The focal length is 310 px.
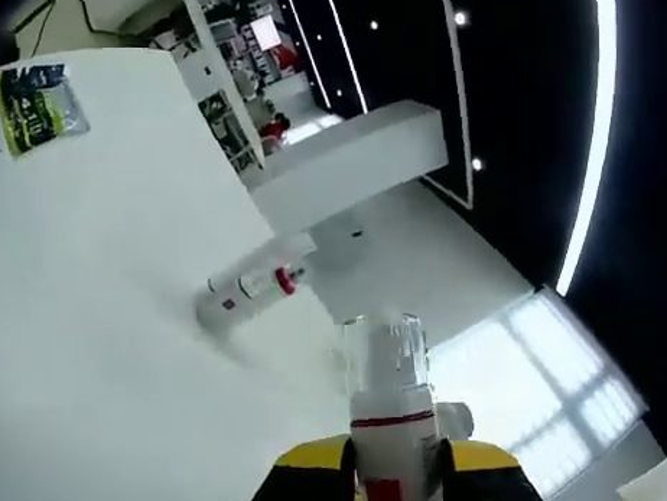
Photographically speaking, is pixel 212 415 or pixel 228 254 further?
pixel 228 254

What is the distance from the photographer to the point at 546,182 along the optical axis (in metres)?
2.217

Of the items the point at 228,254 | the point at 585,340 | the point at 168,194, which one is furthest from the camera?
the point at 585,340

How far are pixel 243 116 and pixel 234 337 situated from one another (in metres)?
2.648

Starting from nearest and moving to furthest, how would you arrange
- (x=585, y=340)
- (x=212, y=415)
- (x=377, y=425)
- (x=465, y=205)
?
1. (x=377, y=425)
2. (x=212, y=415)
3. (x=585, y=340)
4. (x=465, y=205)

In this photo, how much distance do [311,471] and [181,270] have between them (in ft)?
1.296

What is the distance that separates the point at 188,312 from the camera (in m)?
0.368

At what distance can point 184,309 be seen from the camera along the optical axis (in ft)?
1.191

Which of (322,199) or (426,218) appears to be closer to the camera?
(322,199)

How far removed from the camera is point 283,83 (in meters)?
5.865

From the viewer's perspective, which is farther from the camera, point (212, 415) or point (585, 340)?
point (585, 340)

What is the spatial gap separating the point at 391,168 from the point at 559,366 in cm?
256.0

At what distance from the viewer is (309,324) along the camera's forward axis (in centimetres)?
106.9

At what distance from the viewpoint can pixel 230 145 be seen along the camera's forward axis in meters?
3.595

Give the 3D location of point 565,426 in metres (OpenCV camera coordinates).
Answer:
(1.894, 1.436, 1.675)

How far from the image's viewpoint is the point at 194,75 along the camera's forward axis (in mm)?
1773

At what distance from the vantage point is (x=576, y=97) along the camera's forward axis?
1.507 meters

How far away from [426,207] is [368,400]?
12.846 feet

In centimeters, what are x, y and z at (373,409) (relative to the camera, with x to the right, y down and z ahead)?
(1.2, 5.2, 9.1)

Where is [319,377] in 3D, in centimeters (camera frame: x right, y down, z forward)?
(-4.6, 34.5, 79.0)

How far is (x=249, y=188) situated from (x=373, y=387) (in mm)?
2911

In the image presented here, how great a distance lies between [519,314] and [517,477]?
3.037 m

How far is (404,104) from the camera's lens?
3114 mm
